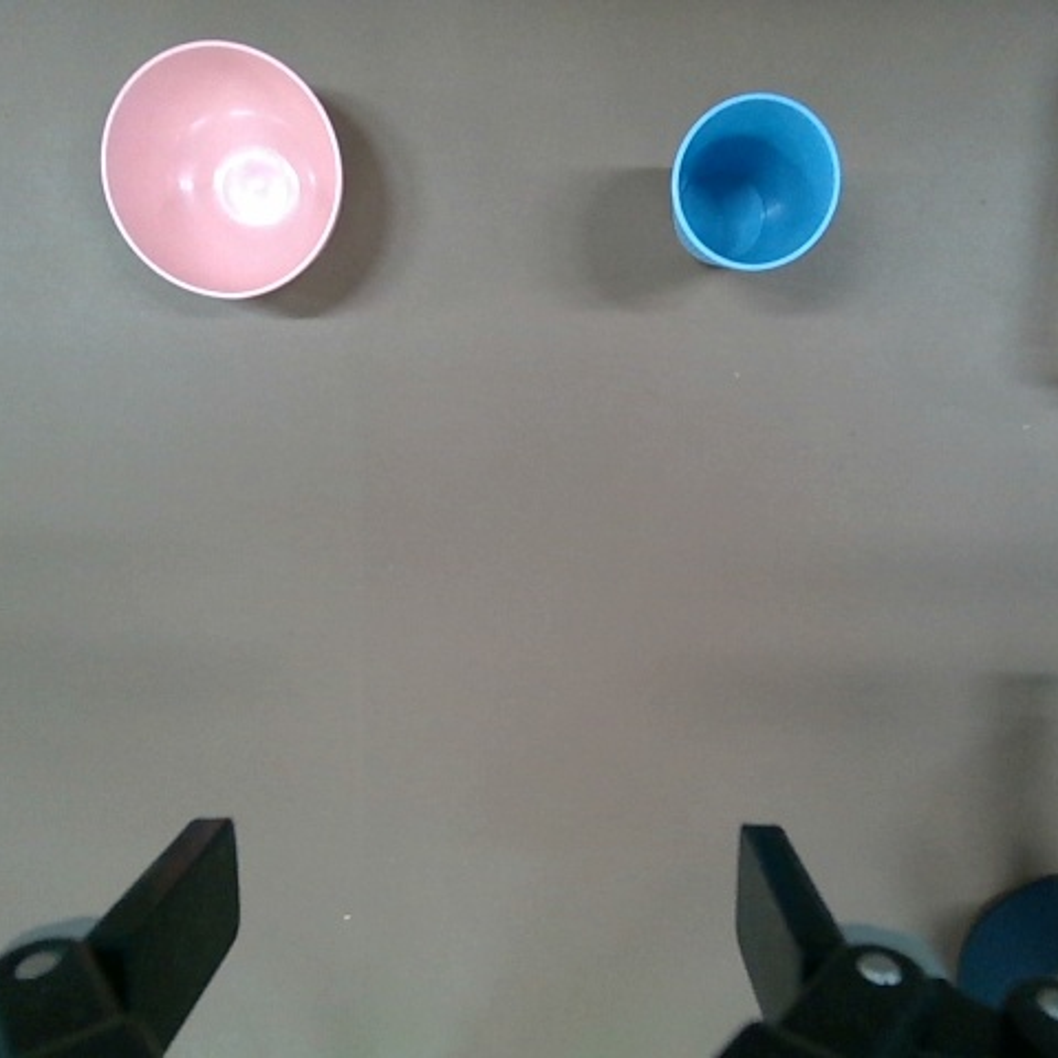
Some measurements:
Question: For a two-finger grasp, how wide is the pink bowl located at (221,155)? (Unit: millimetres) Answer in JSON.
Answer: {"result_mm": 134}

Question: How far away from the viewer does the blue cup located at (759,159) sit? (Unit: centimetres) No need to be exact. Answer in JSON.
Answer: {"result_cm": 48}

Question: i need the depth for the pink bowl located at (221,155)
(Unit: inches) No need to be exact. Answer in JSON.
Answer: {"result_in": 20}

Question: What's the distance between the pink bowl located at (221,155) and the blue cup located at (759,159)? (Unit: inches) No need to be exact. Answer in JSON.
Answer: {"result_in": 13}

